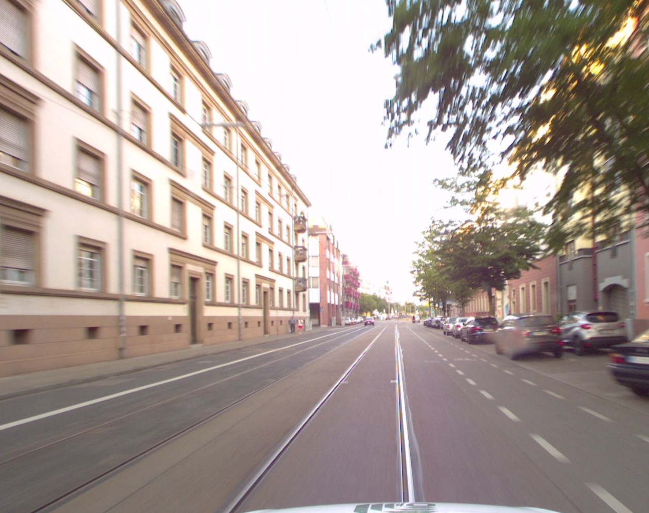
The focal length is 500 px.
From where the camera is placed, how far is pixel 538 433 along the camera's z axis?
19.3 ft

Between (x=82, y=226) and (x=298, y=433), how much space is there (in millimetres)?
14305

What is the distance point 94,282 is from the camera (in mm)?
19146

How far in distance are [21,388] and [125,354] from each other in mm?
7846

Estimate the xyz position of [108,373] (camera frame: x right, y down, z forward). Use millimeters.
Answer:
(-6283, 3458, 15401)

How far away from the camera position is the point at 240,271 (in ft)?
114

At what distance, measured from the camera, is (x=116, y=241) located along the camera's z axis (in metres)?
20.1

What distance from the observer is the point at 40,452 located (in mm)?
6125

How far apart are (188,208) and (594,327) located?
2005 cm

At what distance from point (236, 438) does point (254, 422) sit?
36.3 inches

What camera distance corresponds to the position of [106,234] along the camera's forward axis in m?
19.6

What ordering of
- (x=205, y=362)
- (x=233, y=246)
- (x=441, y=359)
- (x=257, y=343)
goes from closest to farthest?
(x=441, y=359) < (x=205, y=362) < (x=257, y=343) < (x=233, y=246)

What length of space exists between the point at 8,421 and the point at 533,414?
8212 mm

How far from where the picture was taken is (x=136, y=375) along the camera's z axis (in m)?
15.3

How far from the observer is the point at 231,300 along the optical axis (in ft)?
109

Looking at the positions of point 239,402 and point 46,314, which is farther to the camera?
point 46,314

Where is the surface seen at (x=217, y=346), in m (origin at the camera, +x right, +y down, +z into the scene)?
(-5.57, 4.85, 27.33)

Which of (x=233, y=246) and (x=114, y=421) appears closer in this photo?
(x=114, y=421)

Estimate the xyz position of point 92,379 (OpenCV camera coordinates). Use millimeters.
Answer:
(-6358, 3439, 14544)

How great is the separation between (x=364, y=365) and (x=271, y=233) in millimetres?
29693

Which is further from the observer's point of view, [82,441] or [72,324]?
[72,324]

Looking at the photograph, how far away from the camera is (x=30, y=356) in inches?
602

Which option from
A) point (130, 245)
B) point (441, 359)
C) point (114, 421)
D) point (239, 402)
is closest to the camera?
point (114, 421)
